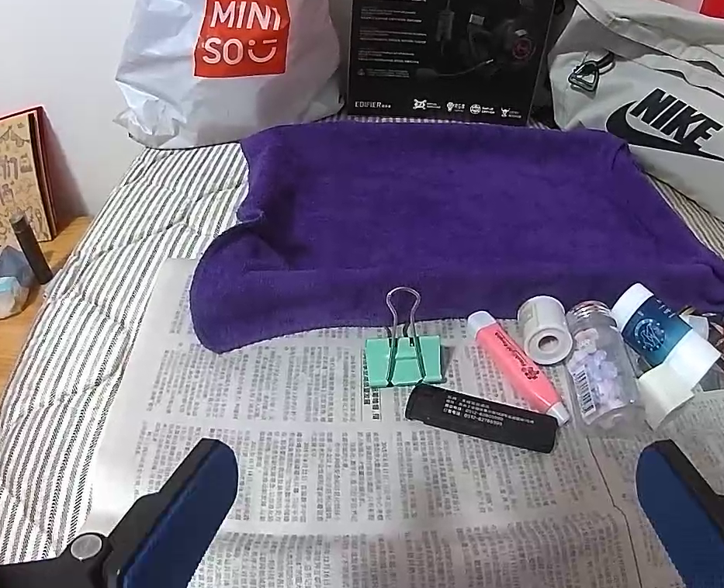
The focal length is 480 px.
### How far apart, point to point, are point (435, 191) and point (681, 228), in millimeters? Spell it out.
Two hundred nine millimetres.

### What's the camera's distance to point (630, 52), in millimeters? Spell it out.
Four hundred nine millimetres.

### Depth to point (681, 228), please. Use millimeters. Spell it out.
Three hundred eighteen millimetres.

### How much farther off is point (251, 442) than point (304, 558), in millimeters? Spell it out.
Forty-nine millimetres.

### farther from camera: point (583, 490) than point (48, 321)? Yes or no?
No.

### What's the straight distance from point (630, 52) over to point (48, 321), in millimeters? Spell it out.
Five hundred ninety-nine millimetres.

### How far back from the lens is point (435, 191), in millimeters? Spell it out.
Three hundred ninety-two millimetres.

